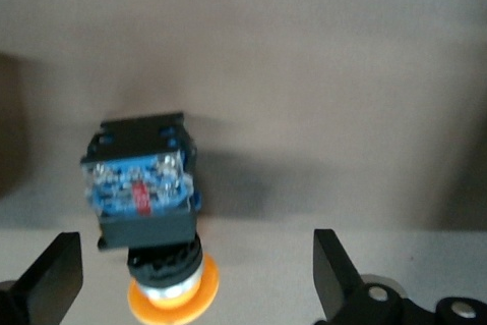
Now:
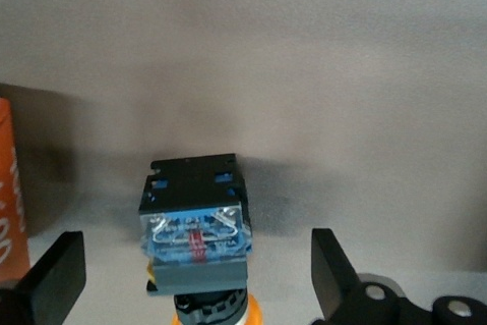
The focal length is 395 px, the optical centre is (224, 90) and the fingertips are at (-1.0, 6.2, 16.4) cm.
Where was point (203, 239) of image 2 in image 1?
[146, 189]
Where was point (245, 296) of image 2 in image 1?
[198, 254]
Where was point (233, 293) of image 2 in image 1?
[184, 249]
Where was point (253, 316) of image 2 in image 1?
[210, 274]
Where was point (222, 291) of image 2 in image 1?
[171, 245]
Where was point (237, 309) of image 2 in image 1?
[188, 264]
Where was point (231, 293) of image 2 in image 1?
[181, 248]
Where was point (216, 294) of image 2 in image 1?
[165, 249]
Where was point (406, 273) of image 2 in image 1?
[365, 236]
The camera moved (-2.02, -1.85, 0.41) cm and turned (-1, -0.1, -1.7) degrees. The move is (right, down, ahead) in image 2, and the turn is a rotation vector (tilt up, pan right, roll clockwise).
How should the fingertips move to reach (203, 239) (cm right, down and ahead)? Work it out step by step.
Match in image 1: (146, 189)
Lens distortion: small
Corrected for the turn = (146, 189) rotated by (1, 0.1, 1.7) degrees = (144, 179)
Parallax in y = 179 − 239 = -60 px
Pixels from centre = 179 − 90 = 89 px
Depth = (focal length × move down − pixels from centre × move ahead) / parallax = (395 × (-1.85) − 89 × 0.41) / (-60) = (-730.75 − 36.49) / (-60) = -767.24 / (-60) = 12.8 cm
Right of the camera = (x − centre x) × depth / focal length = (203 − 224) × 12.8 / 395 = -0.7 cm
Down from the camera = (y − centre y) × depth / focal length = (239 − 90) × 12.8 / 395 = 4.8 cm
Offset = (right, down, depth) − fingertips = (-0.7, 4.8, 12.8) − (-1.0, 6.2, 16.4) = (0.3, -1.4, -3.6) cm
If I closed now, would that point be between the fingertips? maybe
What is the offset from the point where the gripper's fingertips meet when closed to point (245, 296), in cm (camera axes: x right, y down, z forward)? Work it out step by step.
Match in image 1: (198, 254)
Lens distortion: small
Corrected for the turn = (198, 254) rotated by (1, 0.1, 1.7) degrees = (194, 245)
Parallax in x = 194 − 245 = -51 px
Pixels from centre = 194 − 224 = -30 px
Depth = (focal length × move right − pixels from centre × move ahead) / parallax = (395 × (-2.02) − (-30) × 0.41) / (-51) = (-797.9 − (-12.3)) / (-51) = -785.6 / (-51) = 15.4 cm
Right of the camera = (x − centre x) × depth / focal length = (245 − 224) × 15.4 / 395 = 0.8 cm
Down from the camera = (y − centre y) × depth / focal length = (296 − 90) × 15.4 / 395 = 8.0 cm
Offset = (right, down, depth) − fingertips = (0.8, 8.0, 15.4) − (-1.0, 6.2, 16.4) = (1.8, 1.8, -1.0) cm
If I closed now, would that point be between the fingertips? no
